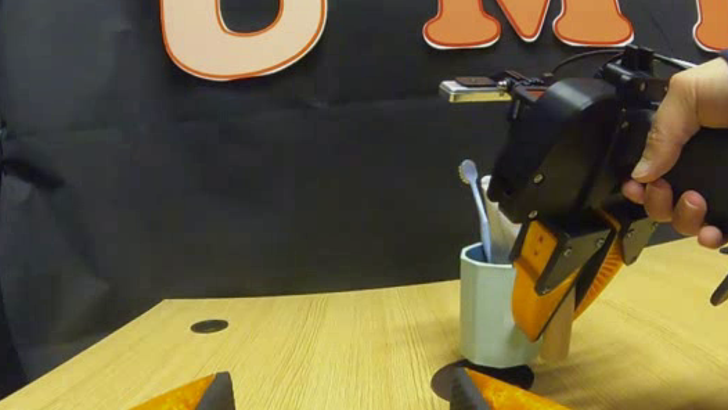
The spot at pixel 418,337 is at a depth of 499 mm.
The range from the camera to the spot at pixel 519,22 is 585 mm.
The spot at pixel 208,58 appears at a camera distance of 608 mm.
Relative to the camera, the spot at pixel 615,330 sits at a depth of 435 mm.
